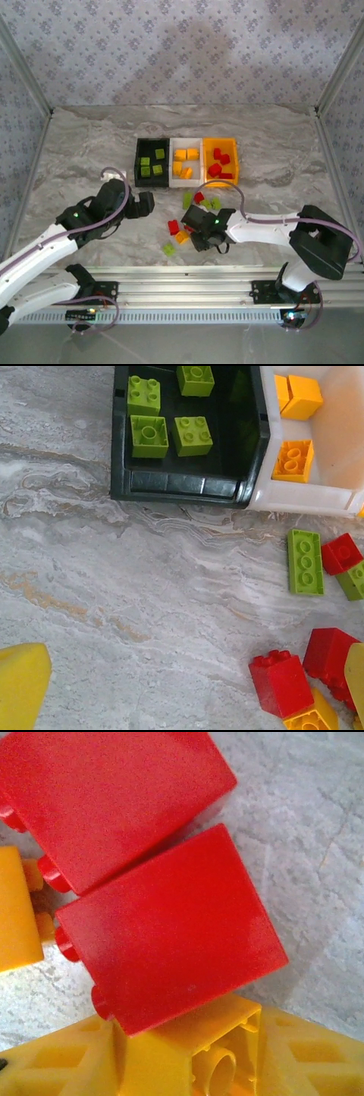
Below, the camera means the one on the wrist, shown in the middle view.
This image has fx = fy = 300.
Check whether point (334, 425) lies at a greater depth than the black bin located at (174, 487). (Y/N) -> Y.
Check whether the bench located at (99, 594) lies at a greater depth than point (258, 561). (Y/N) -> N.
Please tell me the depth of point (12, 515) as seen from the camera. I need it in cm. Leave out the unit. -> 24.4
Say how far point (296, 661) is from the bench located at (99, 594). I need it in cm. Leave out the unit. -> 16.8
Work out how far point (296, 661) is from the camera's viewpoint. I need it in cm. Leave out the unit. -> 23.4
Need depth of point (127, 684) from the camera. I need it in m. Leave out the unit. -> 0.229
